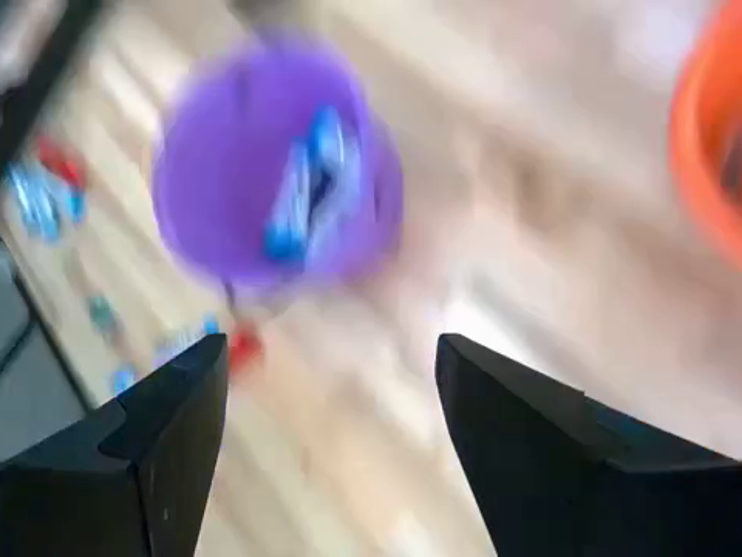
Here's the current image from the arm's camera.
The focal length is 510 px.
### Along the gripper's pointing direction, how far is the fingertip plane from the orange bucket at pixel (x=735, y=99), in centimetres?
18.6

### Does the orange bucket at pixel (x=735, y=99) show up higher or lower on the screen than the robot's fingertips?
higher

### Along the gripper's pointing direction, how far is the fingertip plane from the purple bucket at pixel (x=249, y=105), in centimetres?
33.1

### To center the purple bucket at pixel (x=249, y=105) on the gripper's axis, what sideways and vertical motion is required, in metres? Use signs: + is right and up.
-0.050, 0.040

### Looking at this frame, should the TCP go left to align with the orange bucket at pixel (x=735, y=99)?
no

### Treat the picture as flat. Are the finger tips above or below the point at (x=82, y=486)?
above

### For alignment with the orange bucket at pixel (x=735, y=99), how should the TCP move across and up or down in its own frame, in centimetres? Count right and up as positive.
22.3, 4.9

